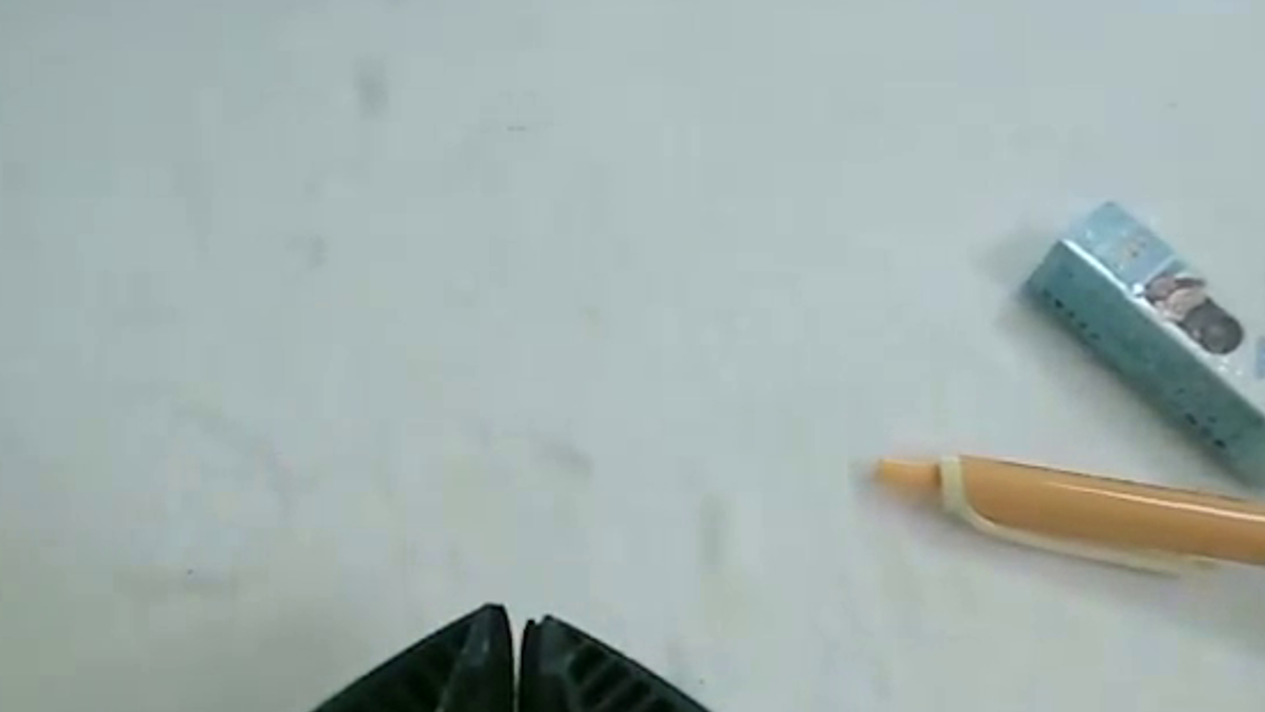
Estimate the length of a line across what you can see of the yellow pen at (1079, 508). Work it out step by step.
Actual size ≈ 1.4 cm
Endpoints: (1073, 554), (1085, 475)
Apparent size = √((1085 - 1073)² + (554 - 475)²) = 80 px
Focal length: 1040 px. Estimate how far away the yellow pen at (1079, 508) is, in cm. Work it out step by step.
Depth = focal length × actual size / apparent size = 1040 × 1.4 / 80 = 18.2 cm
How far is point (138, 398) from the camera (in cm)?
20.6
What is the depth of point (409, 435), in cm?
20.0
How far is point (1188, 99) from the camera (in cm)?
21.5
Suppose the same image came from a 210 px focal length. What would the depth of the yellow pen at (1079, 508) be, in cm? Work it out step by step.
Depth = focal length × actual size / apparent size = 210 × 1.4 / 80 = 3.7 cm
